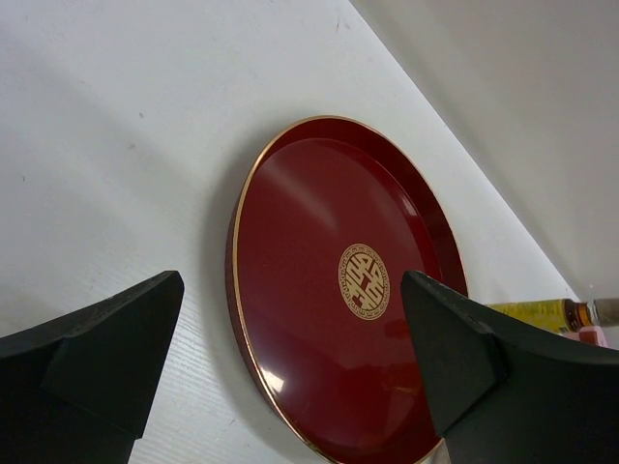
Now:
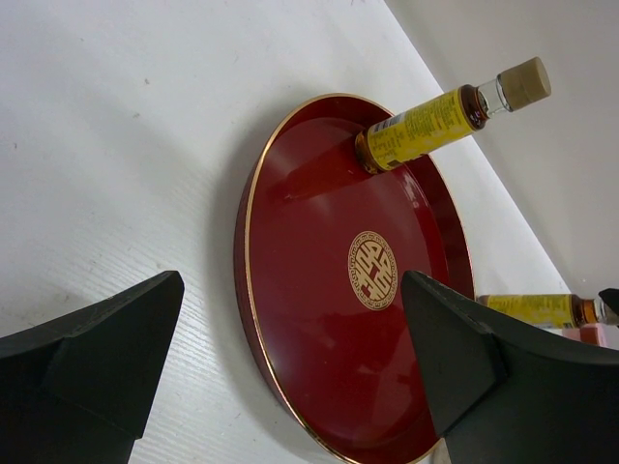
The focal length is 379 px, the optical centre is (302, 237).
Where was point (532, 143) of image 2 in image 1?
[524, 152]
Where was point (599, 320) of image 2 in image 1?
[594, 323]
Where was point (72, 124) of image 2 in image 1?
[73, 156]
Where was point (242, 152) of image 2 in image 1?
[231, 174]
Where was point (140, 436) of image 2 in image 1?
on the gripper
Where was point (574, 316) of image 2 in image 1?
[569, 320]
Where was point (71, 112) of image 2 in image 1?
[72, 146]
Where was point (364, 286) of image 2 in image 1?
[355, 297]
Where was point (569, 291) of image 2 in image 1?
[572, 296]
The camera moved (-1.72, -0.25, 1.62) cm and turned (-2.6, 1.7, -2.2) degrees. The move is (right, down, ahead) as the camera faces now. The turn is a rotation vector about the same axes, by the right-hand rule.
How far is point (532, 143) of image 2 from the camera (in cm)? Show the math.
Match in image 1: (524, 152)
Lens distortion: small
Corrected for the turn = (524, 152) rotated by (2.6, -1.7, 2.2) degrees = (515, 144)
Parallax in x = 515 - 532 = -17 px
Pixels from centre = 515 - 302 = 213 px
Depth = (focal length * move right - pixels from centre * move ahead) / parallax = (379 * (-1.72) - 213 * 1.62) / (-17) = (-651.88 - 345.06) / (-17) = -996.94 / (-17) = 58.6 cm
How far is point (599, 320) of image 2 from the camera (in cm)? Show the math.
Match in image 1: (594, 323)
Lens distortion: small
Corrected for the turn = (594, 323) rotated by (2.6, -1.7, 2.2) degrees = (571, 314)
Parallax in x = 571 - 599 = -28 px
Pixels from centre = 571 - 302 = 269 px
Depth = (focal length * move right - pixels from centre * move ahead) / parallax = (379 * (-1.72) - 269 * 1.62) / (-28) = (-651.88 - 435.78) / (-28) = -1087.66 / (-28) = 38.8 cm
